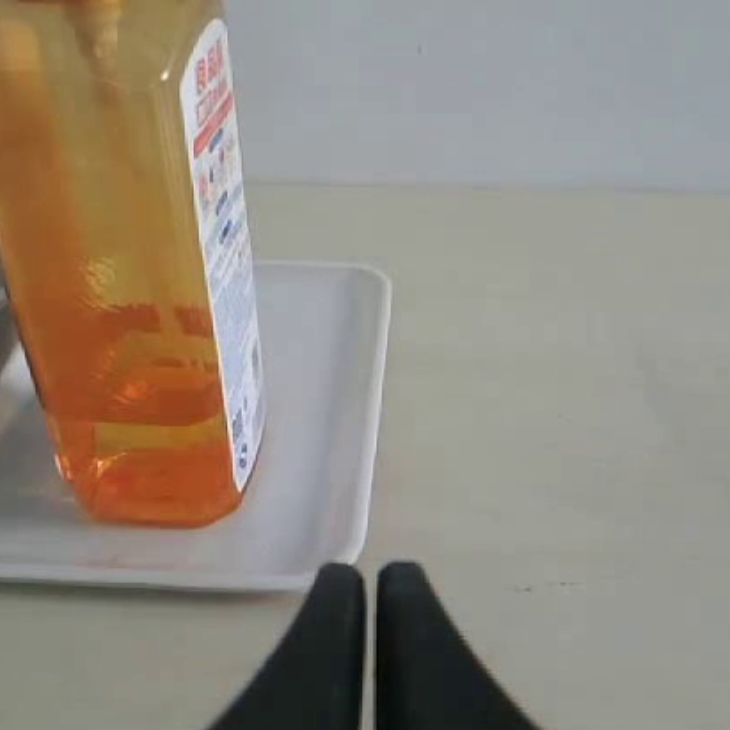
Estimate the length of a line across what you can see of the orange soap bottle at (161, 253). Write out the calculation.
Physical span ≈ 9.2 cm
Endpoints: (4, 271), (250, 244)
Span in the image = sqrt((250 - 4)^2 + (271 - 244)^2) = 247 px
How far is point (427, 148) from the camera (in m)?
0.655
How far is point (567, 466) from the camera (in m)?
0.410
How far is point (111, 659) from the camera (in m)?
0.324
